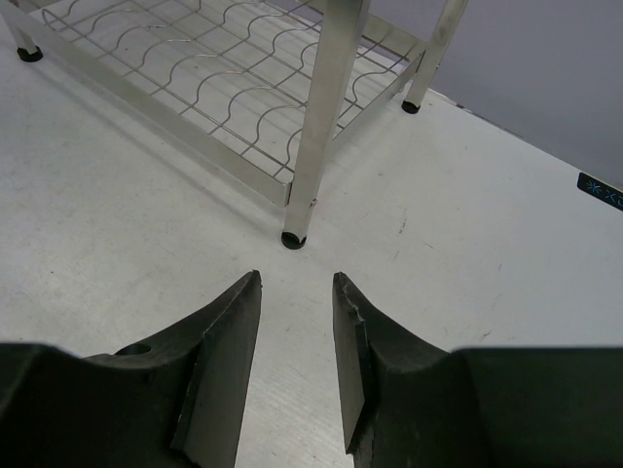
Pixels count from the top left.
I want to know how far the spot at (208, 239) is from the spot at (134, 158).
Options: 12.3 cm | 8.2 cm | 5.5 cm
12.3 cm
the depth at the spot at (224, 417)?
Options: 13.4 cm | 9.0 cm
9.0 cm
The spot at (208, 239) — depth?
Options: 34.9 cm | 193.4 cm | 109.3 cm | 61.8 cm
34.9 cm
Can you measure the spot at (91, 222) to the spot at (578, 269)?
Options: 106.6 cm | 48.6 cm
48.6 cm
